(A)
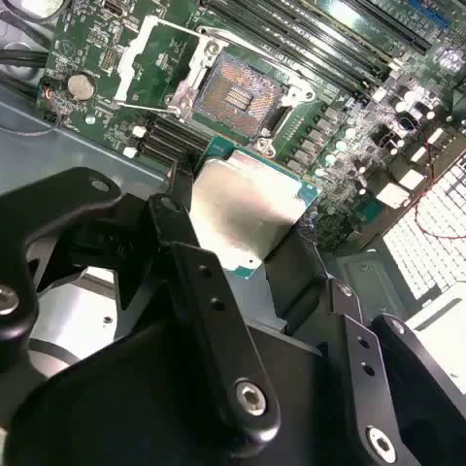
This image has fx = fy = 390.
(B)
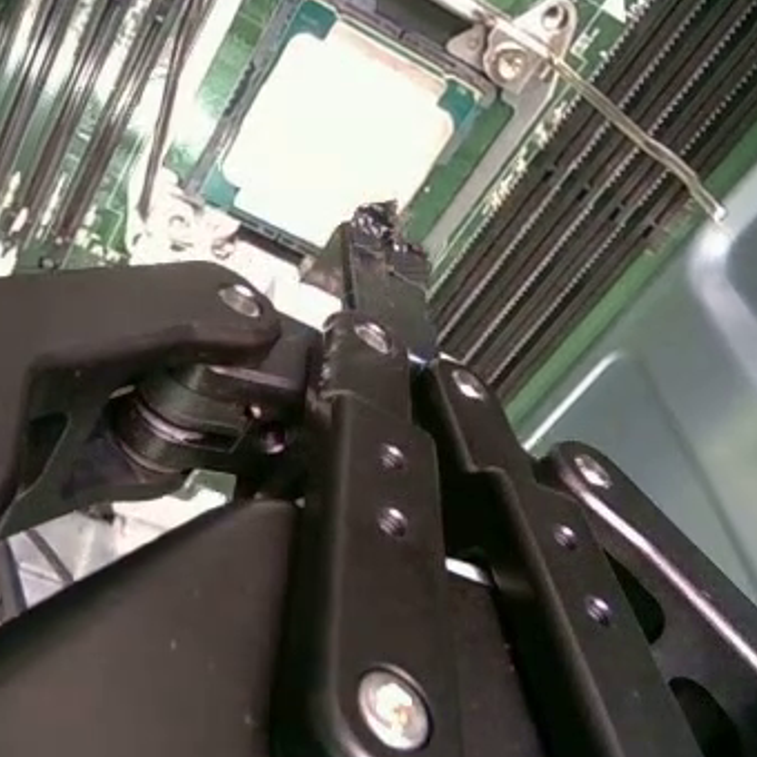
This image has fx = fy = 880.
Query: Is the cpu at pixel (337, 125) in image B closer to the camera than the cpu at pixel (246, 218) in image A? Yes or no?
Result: No.
